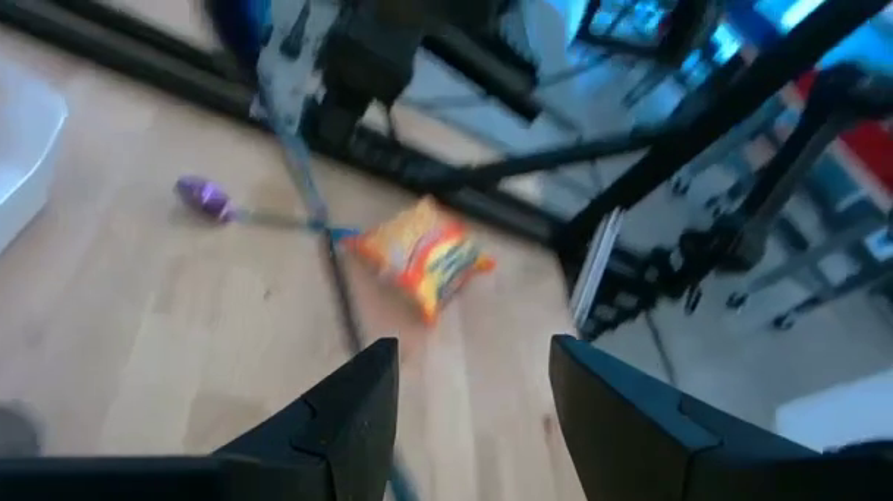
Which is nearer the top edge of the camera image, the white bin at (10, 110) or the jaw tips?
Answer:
the white bin at (10, 110)
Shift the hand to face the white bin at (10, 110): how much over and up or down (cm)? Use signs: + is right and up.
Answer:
(-27.7, 4.8)
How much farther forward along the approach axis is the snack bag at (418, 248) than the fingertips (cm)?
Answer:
35.4
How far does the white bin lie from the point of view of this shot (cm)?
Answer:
30.0
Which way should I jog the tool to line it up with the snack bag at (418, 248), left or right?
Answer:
left
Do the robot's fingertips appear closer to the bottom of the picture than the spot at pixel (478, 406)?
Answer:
no
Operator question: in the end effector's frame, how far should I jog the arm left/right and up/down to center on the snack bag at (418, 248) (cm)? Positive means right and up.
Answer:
(-2.1, -8.7)
